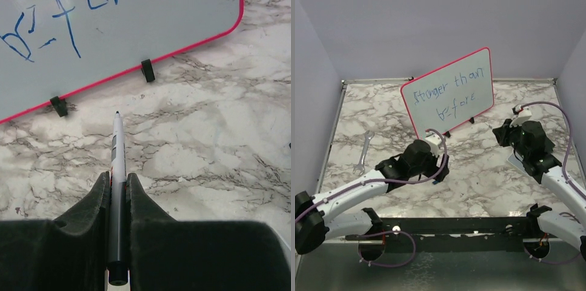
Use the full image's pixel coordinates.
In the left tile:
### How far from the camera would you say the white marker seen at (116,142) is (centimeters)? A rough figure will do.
17 cm

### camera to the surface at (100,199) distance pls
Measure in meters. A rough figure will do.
0.10 m

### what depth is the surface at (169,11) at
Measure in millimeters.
296 mm

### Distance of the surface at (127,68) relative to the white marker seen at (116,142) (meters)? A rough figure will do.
0.20 m

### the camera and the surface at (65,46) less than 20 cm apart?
No

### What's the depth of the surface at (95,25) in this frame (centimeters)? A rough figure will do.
29 cm

